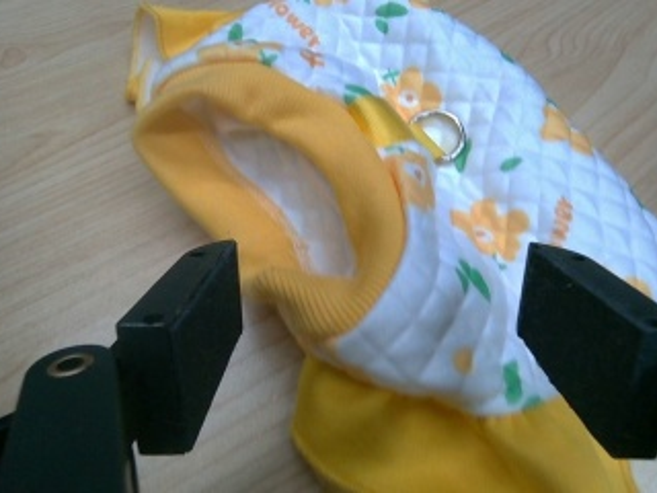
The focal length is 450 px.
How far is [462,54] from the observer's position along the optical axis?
18.5cm

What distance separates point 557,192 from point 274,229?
0.101 m

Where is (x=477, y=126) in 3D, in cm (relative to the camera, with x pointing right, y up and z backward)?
(6.1, 4.9, -17.9)

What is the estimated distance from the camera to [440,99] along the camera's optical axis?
0.615 ft

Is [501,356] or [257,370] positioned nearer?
[501,356]

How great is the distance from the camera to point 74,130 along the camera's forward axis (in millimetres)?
192

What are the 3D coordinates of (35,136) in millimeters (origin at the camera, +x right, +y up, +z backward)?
(-124, 46, -189)

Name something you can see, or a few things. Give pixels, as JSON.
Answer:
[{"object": "metal ring", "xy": [438, 130]}]

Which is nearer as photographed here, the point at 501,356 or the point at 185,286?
the point at 185,286

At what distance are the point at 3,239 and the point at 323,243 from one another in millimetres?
120

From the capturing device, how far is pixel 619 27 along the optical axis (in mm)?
255

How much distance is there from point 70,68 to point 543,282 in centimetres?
22.4

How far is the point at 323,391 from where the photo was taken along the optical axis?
12.2 cm

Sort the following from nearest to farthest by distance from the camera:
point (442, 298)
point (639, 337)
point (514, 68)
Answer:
point (639, 337) < point (442, 298) < point (514, 68)

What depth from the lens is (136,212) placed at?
0.172m

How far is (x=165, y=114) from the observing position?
0.497ft

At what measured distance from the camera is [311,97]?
141 mm

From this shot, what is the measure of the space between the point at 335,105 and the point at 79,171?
111 millimetres
